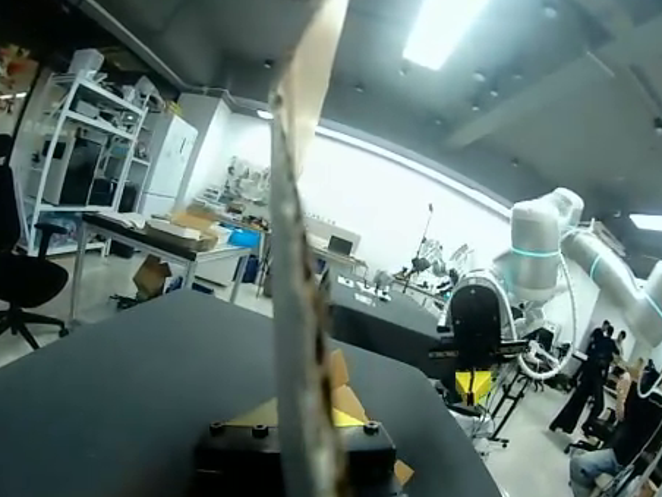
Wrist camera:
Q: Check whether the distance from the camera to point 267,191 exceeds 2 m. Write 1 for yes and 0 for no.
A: 1
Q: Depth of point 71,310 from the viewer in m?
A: About 1.27 m.
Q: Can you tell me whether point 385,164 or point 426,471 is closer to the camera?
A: Point 426,471.
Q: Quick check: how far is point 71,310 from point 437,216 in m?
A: About 5.05 m.
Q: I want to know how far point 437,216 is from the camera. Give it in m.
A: About 5.01 m.
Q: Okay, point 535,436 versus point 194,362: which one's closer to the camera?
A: Point 194,362.
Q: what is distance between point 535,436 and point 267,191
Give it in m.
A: About 4.87 m.
